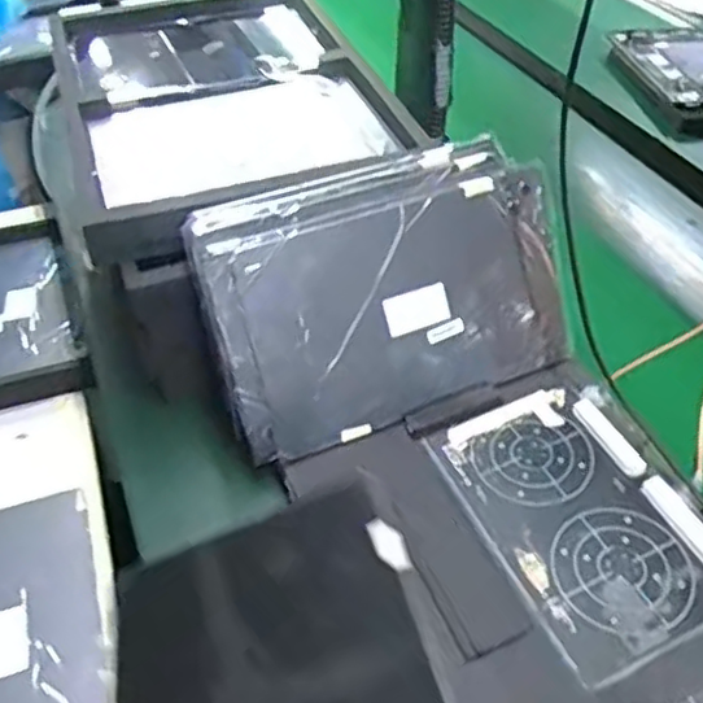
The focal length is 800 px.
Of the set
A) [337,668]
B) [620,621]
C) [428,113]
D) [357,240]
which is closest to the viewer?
[337,668]

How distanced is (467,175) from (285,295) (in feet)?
0.56

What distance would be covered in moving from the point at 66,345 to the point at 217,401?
327mm

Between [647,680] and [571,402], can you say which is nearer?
[647,680]

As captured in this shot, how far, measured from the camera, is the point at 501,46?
748mm

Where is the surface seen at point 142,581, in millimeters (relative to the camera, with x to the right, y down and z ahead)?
(-125, 137, 498)

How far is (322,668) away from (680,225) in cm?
66.6

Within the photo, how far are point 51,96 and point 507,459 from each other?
2.317ft

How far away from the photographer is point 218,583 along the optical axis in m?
0.47

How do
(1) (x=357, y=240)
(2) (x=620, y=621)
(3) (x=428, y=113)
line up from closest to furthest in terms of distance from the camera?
(2) (x=620, y=621) → (1) (x=357, y=240) → (3) (x=428, y=113)

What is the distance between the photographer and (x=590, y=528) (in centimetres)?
56.1

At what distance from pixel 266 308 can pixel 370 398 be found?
0.11 metres

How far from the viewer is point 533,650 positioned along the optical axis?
506 millimetres

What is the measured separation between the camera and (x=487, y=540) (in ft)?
1.83

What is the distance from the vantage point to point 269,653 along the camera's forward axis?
425 mm

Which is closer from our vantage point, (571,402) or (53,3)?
(571,402)

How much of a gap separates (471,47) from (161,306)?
1.244ft

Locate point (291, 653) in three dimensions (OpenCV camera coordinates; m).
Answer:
(-0.030, 0.151, 0.421)

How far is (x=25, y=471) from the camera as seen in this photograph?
2.653 ft

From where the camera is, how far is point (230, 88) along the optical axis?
0.76m

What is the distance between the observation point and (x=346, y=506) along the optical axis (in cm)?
47.3

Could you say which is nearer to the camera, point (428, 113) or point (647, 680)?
point (647, 680)

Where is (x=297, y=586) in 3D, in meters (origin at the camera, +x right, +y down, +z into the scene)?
(-0.029, 0.126, 0.446)
